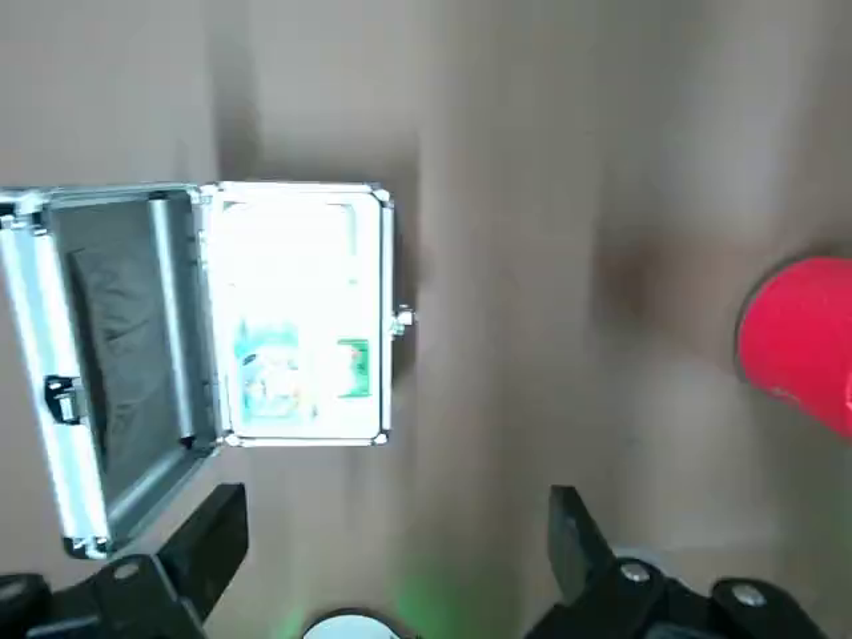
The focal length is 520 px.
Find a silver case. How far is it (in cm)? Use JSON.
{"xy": [272, 321], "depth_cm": 50.4}
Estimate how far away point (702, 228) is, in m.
0.606
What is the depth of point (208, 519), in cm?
12.0
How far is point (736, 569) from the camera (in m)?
0.761
